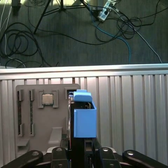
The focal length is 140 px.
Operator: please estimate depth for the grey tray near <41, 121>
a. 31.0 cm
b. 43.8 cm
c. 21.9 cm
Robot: b. 43.8 cm
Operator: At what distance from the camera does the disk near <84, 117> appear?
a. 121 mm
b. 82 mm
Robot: a. 121 mm
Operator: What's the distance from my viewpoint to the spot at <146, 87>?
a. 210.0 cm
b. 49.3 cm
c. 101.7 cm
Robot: b. 49.3 cm
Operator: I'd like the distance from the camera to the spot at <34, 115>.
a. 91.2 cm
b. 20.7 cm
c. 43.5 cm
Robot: c. 43.5 cm
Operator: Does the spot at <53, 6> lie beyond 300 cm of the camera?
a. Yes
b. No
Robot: b. No
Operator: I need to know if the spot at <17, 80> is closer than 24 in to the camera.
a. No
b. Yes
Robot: b. Yes
